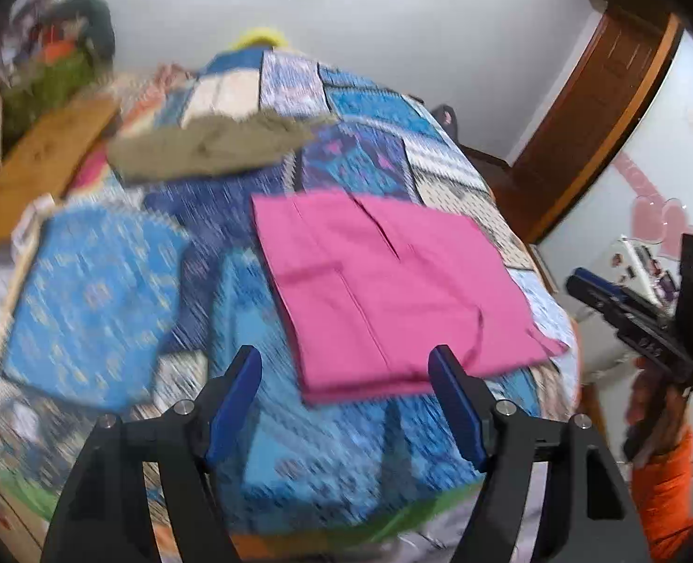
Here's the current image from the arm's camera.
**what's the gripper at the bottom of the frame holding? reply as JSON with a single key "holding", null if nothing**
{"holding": null}

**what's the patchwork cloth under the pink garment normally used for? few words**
covering a bed

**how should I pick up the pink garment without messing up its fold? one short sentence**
Pinch through all the folded layers and lift slowly.

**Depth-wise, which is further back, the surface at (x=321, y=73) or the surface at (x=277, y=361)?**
the surface at (x=321, y=73)

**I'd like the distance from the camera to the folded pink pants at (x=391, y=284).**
8.6 in

